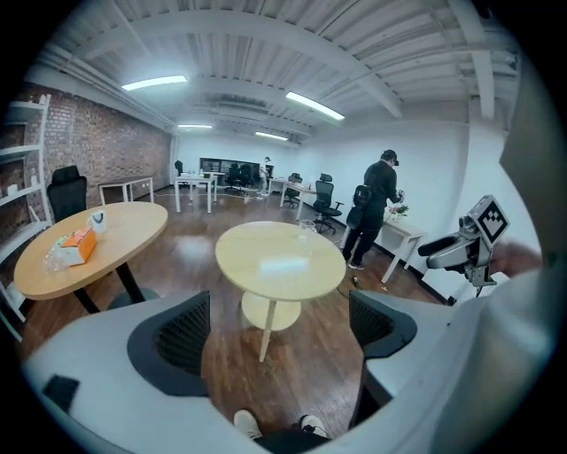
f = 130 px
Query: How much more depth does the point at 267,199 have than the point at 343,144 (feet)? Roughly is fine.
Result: 5 ft
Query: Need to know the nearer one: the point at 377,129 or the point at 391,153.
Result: the point at 391,153
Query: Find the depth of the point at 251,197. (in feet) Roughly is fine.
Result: 16 ft
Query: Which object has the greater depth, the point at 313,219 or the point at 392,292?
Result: the point at 313,219
